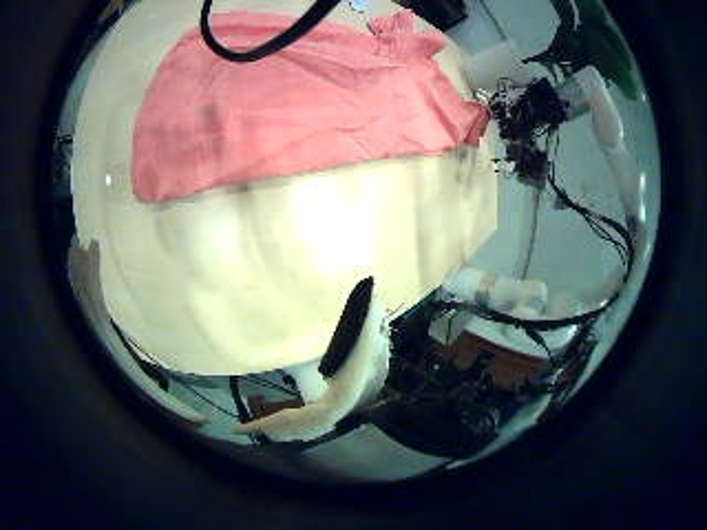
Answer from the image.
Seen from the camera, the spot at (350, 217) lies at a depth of 24 cm.
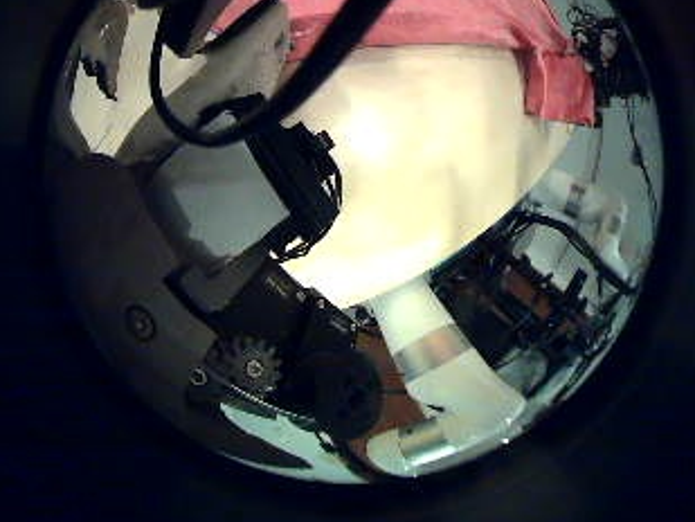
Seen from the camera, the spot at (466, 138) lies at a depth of 11 cm.
